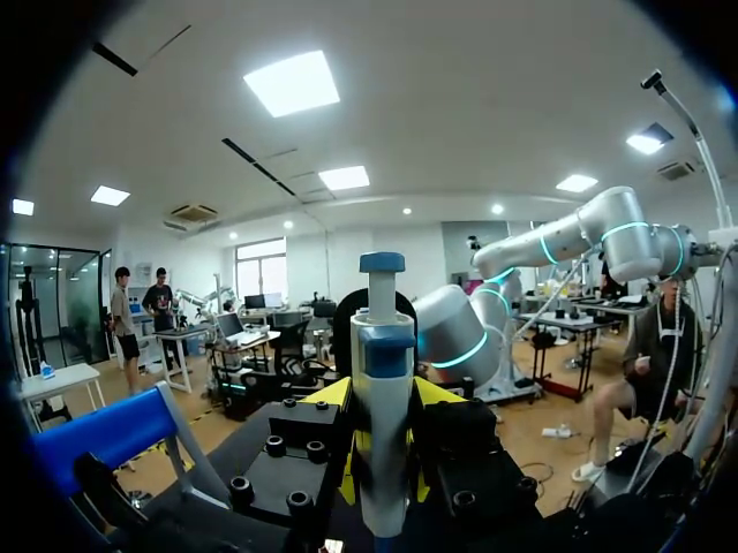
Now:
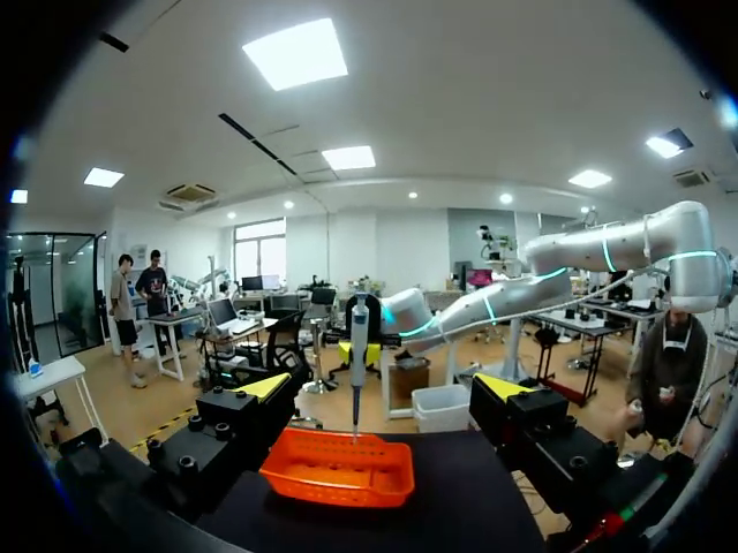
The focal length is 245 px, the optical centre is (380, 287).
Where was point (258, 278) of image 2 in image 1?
[261, 296]
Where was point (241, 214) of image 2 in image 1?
[242, 234]
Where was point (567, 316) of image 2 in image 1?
[558, 316]
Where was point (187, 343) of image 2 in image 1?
[193, 359]
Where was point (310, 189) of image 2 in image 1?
[309, 209]
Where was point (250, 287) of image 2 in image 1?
[253, 305]
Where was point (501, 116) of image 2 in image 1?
[484, 131]
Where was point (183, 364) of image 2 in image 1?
[191, 378]
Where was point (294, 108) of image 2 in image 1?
[292, 133]
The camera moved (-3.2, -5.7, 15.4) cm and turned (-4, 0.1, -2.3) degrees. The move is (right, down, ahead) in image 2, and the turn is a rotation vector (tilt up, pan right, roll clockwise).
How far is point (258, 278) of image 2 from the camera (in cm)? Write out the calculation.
Match in image 1: (261, 296)
Lens distortion: too large to triangulate
Depth ~ 532.8 cm
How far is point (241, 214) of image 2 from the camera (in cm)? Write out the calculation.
Match in image 1: (242, 234)
Lens distortion: too large to triangulate
Depth ~ 442.2 cm
